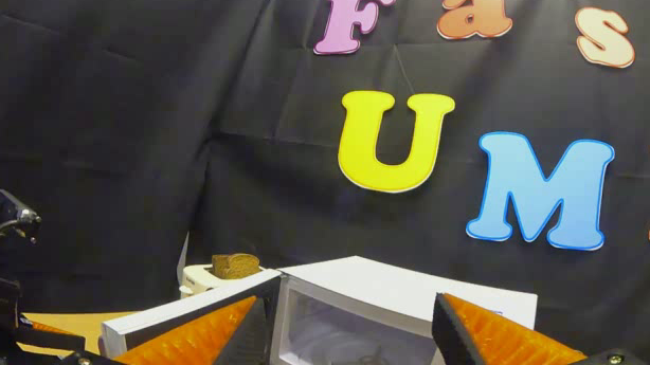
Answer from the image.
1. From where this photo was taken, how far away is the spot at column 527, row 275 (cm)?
66.8 centimetres.
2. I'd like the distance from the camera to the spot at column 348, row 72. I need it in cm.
104.1 centimetres.
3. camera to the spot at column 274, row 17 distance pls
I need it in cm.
127.4 centimetres.
